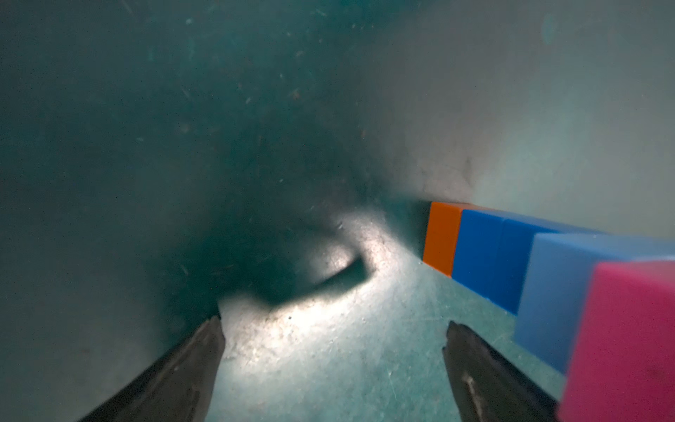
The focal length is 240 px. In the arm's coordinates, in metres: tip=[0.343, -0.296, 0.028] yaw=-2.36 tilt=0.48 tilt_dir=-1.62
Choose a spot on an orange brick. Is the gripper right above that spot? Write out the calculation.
Orange brick: pixel (446, 213)
Spot straight below the gripper: (322, 315)
Offset right in the image ≈ 0.059 m
Offset up in the image ≈ 0.043 m
Image right, in the arm's axes = (cos(yaw), sin(yaw)) = (cos(-2.36), sin(-2.36)) = (-0.710, -0.704)
Image up, in the arm's axes = (-sin(yaw), cos(yaw)) = (0.704, -0.710)
Move = offset right × image right + offset up × image up = 0.059 × (-0.710, -0.704) + 0.043 × (0.704, -0.710) = (-0.012, -0.072) m
Goal = tip + move = (0.343, -0.296) + (-0.012, -0.072) = (0.331, -0.368) m
Distance to move = √((-0.012)² + (-0.072)²) = 0.073 m
Lined up (within 0.02 m)? 0.073 ≥ 0.02, so no
